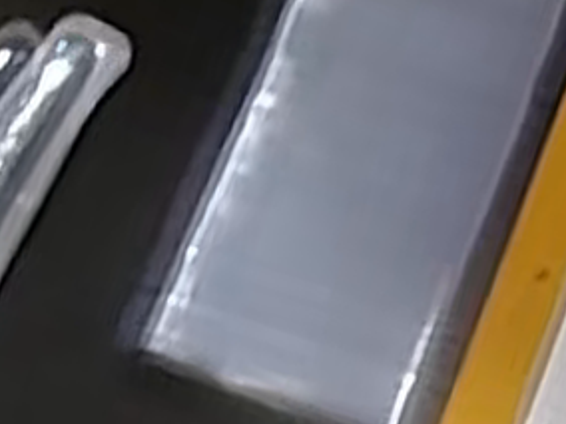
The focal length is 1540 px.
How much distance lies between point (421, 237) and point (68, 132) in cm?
12.6

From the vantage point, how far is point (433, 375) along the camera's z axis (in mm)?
481

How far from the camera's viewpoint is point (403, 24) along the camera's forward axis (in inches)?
20.00

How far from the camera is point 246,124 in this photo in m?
0.506

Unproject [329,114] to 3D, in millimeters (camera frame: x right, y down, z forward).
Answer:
(15, -32, 504)

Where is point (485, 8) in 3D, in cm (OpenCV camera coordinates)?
(6.7, -6.7, 50.3)

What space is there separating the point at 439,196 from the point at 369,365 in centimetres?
5.8

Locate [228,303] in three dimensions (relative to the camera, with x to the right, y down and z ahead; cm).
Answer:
(-1.7, 2.9, 49.5)

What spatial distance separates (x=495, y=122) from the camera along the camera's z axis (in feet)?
1.620

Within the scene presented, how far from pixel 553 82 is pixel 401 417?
11.8 centimetres

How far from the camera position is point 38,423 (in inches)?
20.66

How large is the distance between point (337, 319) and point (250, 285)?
3.0cm

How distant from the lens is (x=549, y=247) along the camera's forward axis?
0.466m

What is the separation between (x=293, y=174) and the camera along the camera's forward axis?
501mm

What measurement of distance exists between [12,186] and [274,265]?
0.304 feet

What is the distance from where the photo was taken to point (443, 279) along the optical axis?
48.7cm

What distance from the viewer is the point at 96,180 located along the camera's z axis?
0.528m
